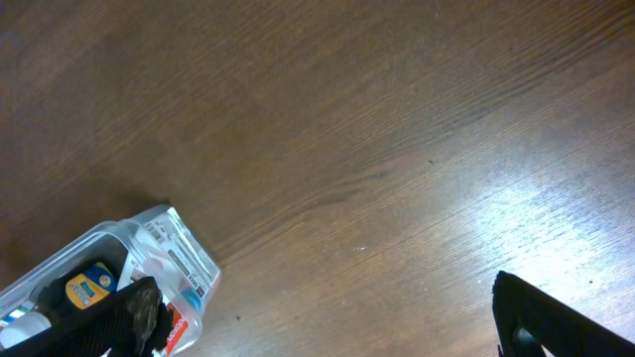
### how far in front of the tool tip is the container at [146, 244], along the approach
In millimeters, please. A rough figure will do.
That'd be 154 millimetres.

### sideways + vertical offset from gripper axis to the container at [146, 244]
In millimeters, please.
Go 146 millimetres left and 96 millimetres down.

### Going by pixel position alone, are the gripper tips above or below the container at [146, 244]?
In the frame, the gripper tips are below the container at [146, 244].

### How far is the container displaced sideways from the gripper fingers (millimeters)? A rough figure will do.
Something like 146 millimetres left.

